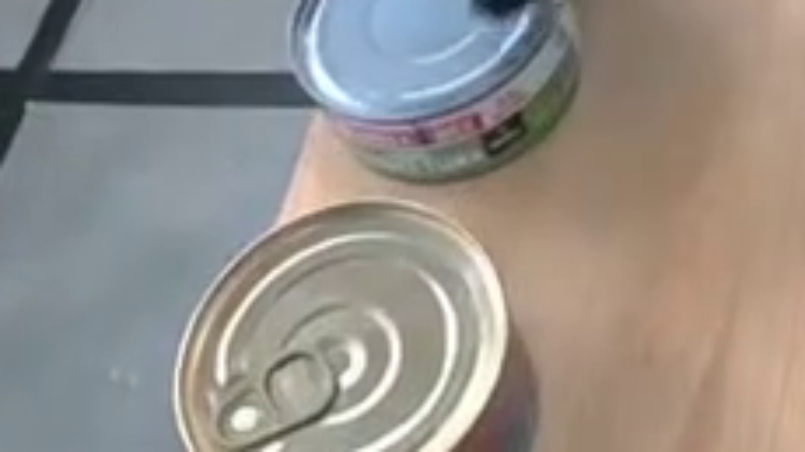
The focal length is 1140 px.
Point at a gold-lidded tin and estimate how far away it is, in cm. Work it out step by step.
Location: (351, 362)
Endpoints: (203, 300), (530, 436)
Size in the image = sqrt((530 - 203)^2 + (436 - 300)^2) = 354 px
Physical size: about 8.9 cm
Distance = focal length * physical size / size in the image = 1140 * 8.9 / 354 = 28.7 cm
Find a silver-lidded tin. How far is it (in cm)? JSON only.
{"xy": [442, 85], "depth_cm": 30.6}
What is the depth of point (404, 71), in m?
0.312
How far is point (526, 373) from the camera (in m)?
0.286
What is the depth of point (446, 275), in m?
0.271
